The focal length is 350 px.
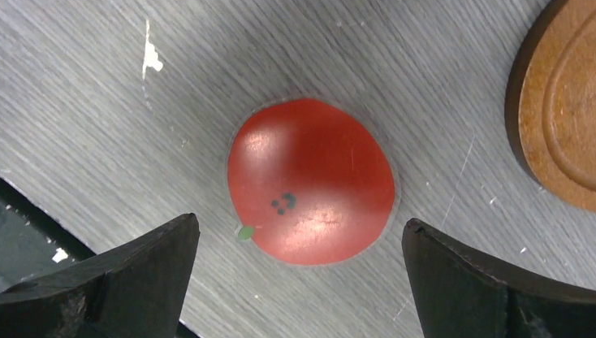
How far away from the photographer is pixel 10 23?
0.484ft

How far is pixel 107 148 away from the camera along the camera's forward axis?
0.17 m

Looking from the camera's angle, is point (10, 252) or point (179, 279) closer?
point (179, 279)

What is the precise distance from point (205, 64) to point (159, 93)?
25 millimetres

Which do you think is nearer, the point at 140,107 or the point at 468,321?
the point at 468,321

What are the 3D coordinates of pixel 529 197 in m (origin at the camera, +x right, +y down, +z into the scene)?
(0.110, 0.013, 0.163)

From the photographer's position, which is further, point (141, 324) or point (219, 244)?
point (219, 244)

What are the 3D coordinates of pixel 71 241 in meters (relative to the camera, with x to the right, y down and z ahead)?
(-0.120, 0.039, 0.186)

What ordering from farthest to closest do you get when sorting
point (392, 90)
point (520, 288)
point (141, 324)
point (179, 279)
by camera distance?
point (392, 90), point (179, 279), point (141, 324), point (520, 288)

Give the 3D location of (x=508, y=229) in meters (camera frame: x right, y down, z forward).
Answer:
(0.104, 0.030, 0.170)

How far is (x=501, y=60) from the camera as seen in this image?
14.2cm

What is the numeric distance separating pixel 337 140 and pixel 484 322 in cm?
9.2

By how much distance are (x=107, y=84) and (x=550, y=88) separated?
18.3 cm

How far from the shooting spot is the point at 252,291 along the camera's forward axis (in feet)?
0.63

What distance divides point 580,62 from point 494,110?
33 mm

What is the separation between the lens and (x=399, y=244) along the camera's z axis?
0.18m

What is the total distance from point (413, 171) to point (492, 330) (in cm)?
9.3

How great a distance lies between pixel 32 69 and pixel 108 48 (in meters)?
0.04

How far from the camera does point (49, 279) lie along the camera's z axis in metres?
0.08

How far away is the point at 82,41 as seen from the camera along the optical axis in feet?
0.49

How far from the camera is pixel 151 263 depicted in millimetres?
106

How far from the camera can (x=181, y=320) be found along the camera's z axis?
201 millimetres

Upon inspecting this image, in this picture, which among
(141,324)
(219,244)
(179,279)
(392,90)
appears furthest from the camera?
(219,244)
